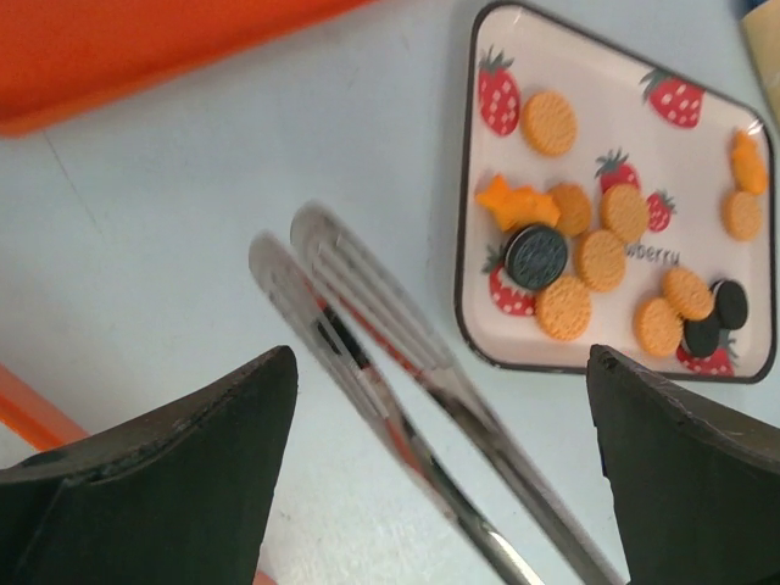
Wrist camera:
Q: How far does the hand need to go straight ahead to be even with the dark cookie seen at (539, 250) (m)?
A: around 0.166 m
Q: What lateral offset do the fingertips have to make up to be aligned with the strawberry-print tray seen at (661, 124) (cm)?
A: right by 19.2 cm
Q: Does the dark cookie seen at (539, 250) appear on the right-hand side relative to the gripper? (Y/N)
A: Y
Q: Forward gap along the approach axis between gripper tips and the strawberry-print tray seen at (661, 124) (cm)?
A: around 32.5 cm
